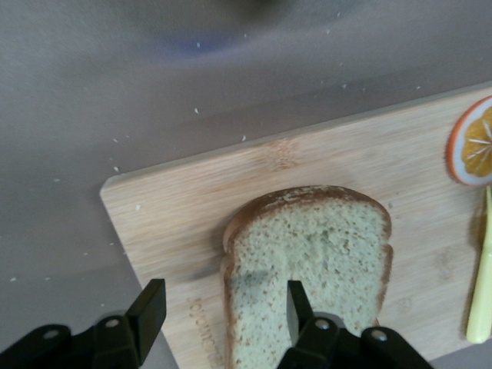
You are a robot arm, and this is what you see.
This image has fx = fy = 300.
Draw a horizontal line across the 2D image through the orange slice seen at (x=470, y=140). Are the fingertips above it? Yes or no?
No
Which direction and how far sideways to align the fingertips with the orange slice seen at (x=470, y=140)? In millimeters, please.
Right 149 millimeters
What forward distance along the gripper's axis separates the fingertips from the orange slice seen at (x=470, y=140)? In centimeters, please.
2.7 centimeters
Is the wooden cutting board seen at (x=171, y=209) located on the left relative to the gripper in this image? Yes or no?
Yes
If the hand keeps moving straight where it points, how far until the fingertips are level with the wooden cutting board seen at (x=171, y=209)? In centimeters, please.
0.6 centimeters
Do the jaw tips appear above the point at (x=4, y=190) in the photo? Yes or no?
No
